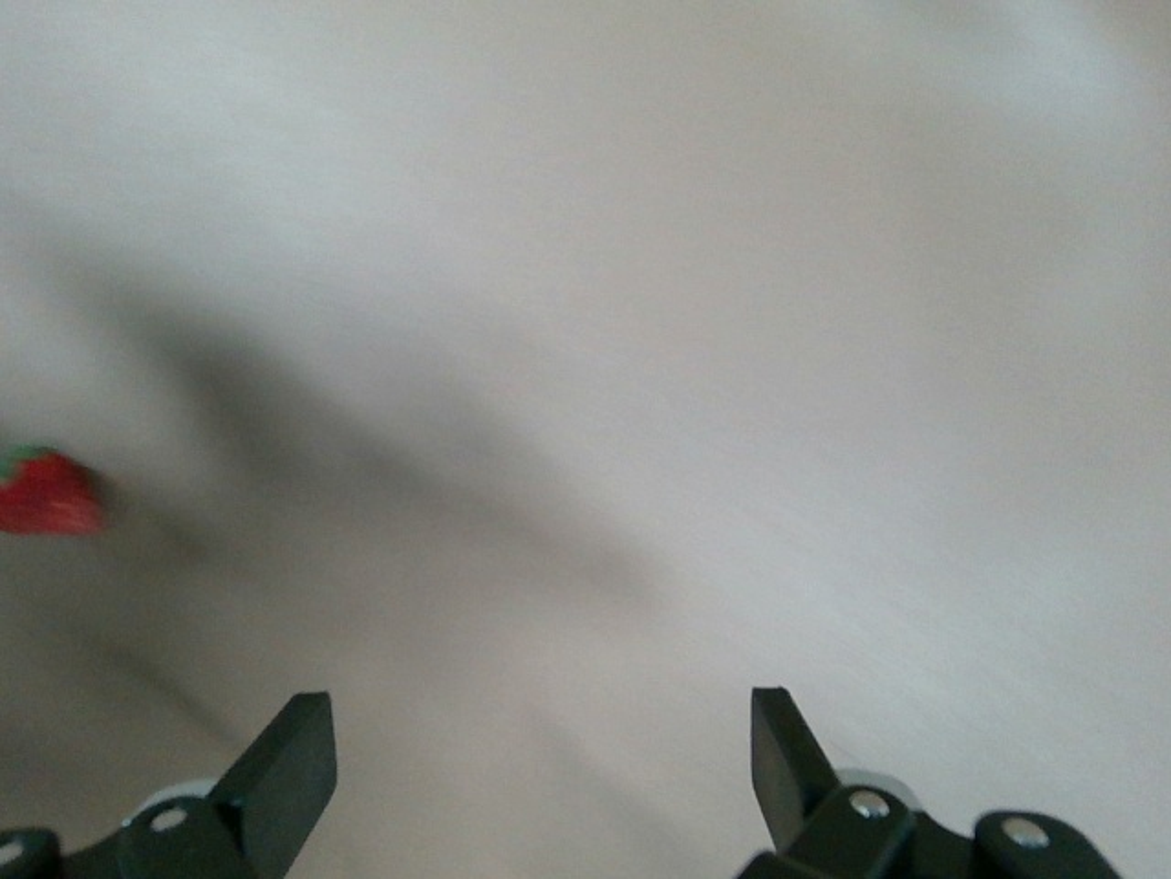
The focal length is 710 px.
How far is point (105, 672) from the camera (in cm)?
25.8
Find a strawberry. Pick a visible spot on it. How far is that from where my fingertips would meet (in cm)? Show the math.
Where the fingertips would meet: pixel (543, 700), depth ≈ 16.4 cm
Strawberry: pixel (44, 493), depth ≈ 24.7 cm
Forward = object depth - fingertip depth = 24.7 - 16.4 = 8.3 cm
Right of the fingertips ≈ -18.1 cm
Down from the fingertips ≈ -4.2 cm
Total distance = √(forward² + right² + down²) = √(8.3² + (-18.1)² + (-4.2)²) = 20.4 cm
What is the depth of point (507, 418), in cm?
25.9
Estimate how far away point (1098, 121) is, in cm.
25.9
